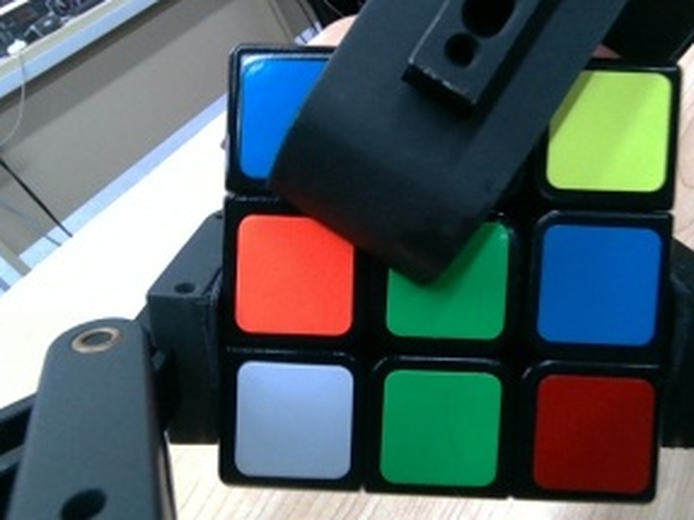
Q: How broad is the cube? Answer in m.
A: Just about 0.016 m.
